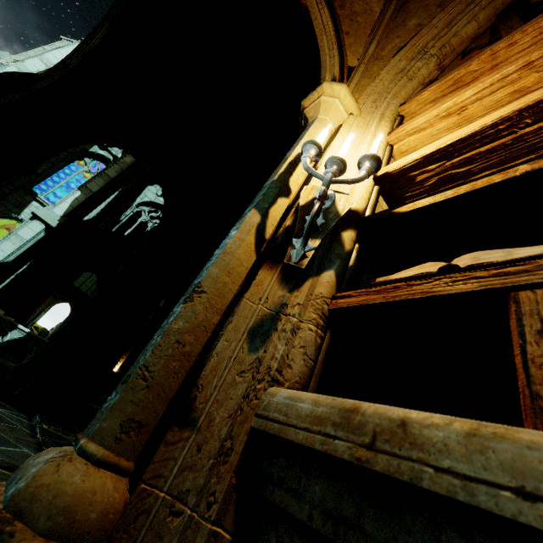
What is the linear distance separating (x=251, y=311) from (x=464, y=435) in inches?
32.3

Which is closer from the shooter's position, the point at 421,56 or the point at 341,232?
the point at 341,232

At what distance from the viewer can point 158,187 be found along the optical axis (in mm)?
21453

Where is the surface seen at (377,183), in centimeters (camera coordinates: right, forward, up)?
(72, 184, 60)

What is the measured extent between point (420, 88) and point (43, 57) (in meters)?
25.7

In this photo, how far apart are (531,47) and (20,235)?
15.1m

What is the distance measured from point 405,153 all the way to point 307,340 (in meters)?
1.89

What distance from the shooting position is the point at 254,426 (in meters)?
0.89

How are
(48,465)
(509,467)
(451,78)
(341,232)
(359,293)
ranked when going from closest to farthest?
(509,467), (48,465), (359,293), (341,232), (451,78)

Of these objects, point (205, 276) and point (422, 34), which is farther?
point (422, 34)

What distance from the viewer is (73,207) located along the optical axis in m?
12.8

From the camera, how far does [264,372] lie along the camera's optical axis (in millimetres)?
1047

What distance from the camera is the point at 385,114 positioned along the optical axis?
7.86 ft

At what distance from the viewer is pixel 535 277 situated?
29.3 inches

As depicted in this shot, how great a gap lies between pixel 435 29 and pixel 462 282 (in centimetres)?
322

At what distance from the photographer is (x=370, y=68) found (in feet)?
9.40

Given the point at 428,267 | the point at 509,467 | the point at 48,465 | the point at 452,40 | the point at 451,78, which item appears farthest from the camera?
the point at 452,40

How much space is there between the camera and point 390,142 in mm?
2184

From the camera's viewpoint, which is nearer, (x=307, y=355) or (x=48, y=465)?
(x=48, y=465)

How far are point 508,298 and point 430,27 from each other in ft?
10.8

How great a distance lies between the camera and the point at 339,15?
3.04m

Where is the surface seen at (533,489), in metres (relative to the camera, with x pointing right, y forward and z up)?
(0.41, 0.42, -0.34)

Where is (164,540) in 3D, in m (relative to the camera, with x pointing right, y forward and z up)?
(-0.30, 0.77, -0.77)
